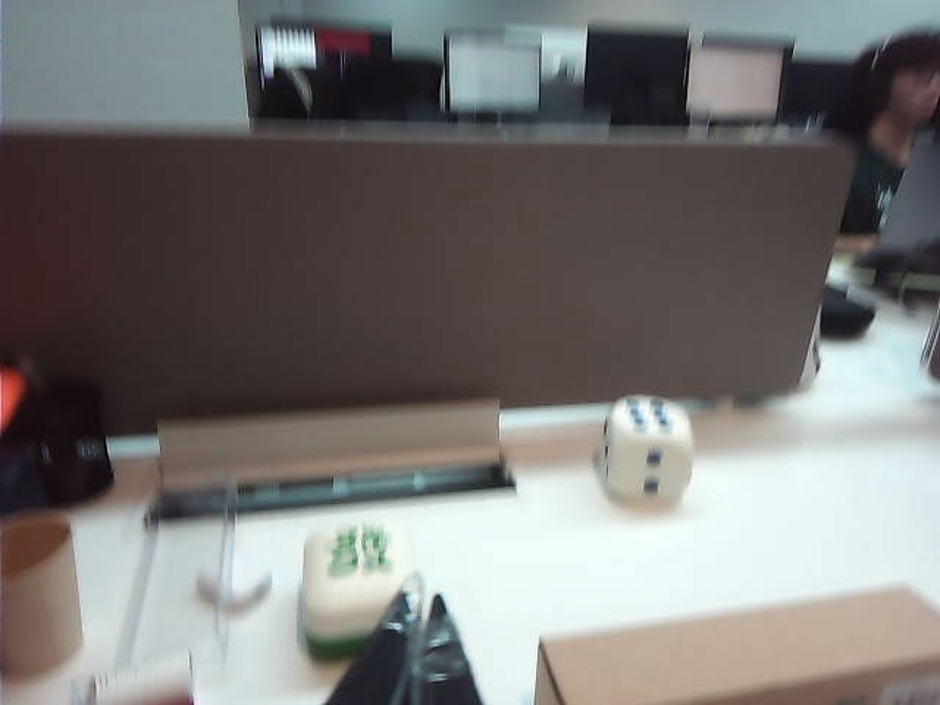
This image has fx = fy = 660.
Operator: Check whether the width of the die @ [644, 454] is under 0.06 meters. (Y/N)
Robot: N.
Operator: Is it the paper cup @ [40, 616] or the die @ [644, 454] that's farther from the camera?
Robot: The die.
